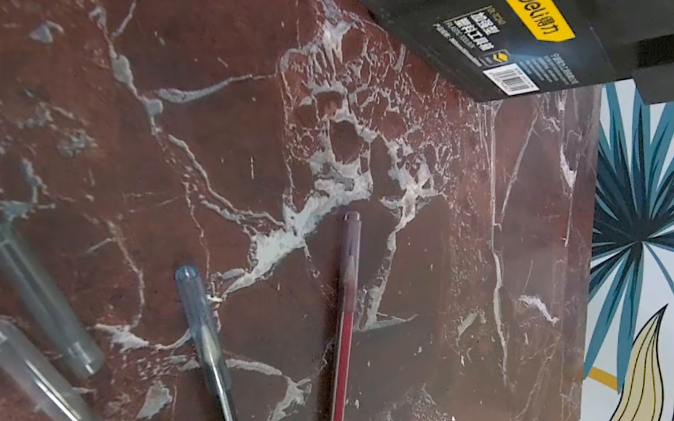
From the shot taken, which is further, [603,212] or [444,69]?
[603,212]

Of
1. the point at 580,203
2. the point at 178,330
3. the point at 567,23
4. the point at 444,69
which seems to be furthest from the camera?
the point at 580,203

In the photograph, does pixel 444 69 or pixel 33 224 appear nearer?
pixel 33 224

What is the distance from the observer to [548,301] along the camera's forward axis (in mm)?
519

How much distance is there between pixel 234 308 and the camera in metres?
0.194

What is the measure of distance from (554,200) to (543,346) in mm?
141

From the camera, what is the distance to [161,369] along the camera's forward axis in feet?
0.543

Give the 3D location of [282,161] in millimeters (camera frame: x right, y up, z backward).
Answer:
(-25, 19, -220)

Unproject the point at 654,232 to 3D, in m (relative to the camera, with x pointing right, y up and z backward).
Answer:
(0.406, -0.032, -0.670)

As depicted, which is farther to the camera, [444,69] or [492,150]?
[492,150]

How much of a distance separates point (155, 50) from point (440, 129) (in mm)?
209

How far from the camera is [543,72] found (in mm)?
311

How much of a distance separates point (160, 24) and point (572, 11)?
0.186 meters

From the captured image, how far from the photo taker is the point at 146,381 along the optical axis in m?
0.161

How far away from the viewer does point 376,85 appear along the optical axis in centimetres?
28.0

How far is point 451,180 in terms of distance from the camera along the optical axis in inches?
13.70

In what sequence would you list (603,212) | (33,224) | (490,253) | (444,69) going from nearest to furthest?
(33,224) → (444,69) → (490,253) → (603,212)

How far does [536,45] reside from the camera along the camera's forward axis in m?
0.280

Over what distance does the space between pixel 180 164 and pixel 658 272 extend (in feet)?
2.219

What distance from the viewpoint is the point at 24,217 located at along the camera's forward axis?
13.5 centimetres

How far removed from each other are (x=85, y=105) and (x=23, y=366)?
0.077m

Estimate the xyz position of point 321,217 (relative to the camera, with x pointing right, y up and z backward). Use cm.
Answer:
(-0.9, -0.5, -24.0)

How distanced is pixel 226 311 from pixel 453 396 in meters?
0.221
